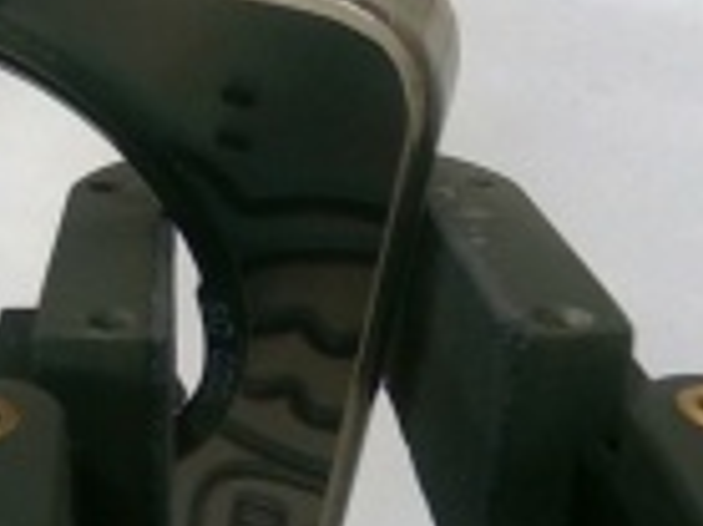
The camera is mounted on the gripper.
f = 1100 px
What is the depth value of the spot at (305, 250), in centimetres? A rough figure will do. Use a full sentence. Measured from the camera, the spot at (305, 250) is 9 centimetres away.
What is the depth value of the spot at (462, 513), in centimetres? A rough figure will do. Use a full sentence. Measured from the camera, the spot at (462, 513) is 9 centimetres away.
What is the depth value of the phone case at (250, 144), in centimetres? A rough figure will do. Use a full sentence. Measured from the camera, the phone case at (250, 144) is 9 centimetres away.
